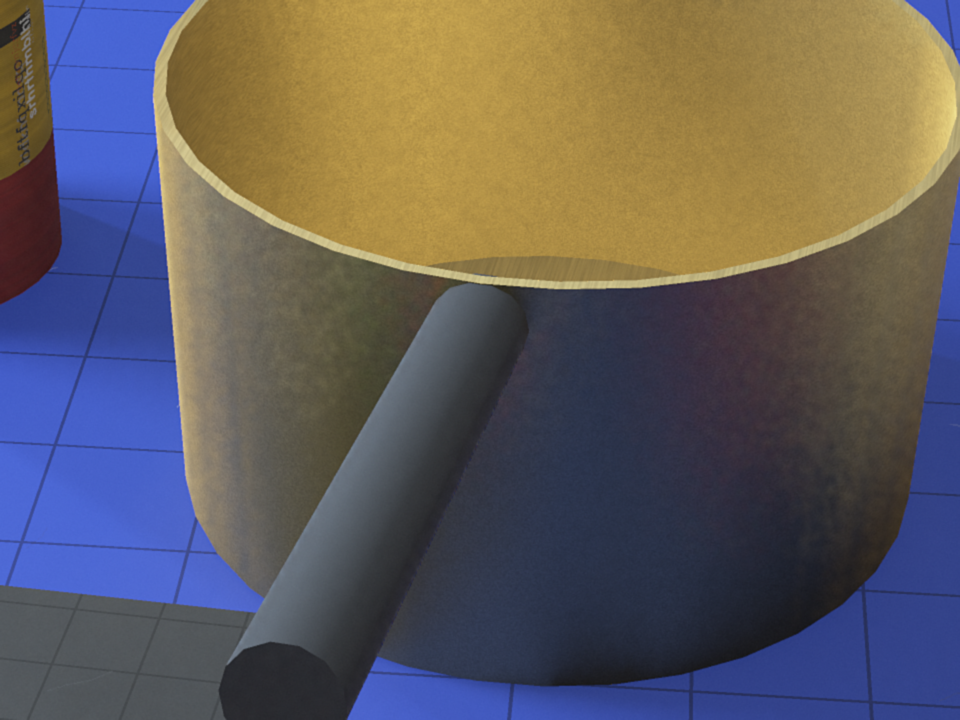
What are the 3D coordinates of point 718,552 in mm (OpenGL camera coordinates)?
(56, -45, -657)

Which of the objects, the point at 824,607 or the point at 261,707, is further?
the point at 824,607

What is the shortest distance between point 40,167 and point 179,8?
0.583ft

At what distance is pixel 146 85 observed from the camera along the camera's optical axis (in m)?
0.921

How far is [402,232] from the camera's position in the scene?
2.664 ft

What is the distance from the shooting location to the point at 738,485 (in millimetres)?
647

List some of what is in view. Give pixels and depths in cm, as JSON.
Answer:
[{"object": "pot", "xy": [620, 402], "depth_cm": 62.3}]

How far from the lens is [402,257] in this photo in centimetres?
81.7

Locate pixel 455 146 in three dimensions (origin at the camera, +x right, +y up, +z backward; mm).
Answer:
(-7, 62, -804)

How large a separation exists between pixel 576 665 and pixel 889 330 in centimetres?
10.9

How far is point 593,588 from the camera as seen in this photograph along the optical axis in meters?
0.654

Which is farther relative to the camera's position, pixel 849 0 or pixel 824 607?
pixel 849 0

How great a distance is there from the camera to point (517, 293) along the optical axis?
606 millimetres

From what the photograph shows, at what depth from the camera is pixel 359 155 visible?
79.1 centimetres

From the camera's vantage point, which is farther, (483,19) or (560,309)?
(483,19)

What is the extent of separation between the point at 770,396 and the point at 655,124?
180 mm

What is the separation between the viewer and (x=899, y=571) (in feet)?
2.333

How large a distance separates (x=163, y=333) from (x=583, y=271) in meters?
0.124
